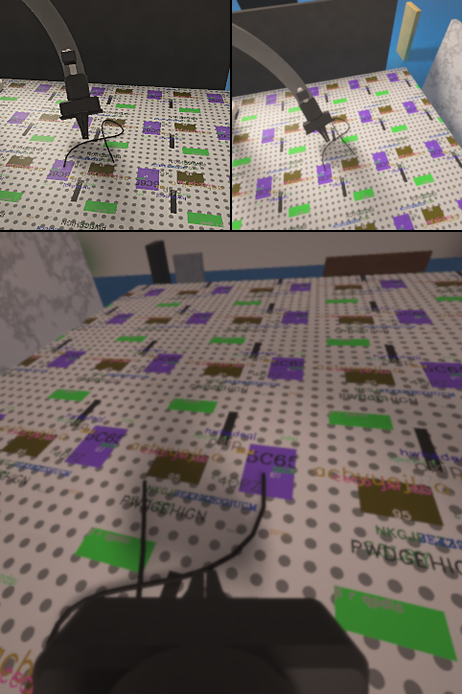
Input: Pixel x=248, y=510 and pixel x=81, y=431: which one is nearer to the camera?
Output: Pixel x=248, y=510 is closest.
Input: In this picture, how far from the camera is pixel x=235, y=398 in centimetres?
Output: Close to 28.7 cm.
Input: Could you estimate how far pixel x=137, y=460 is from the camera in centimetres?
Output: Around 22.8 cm.
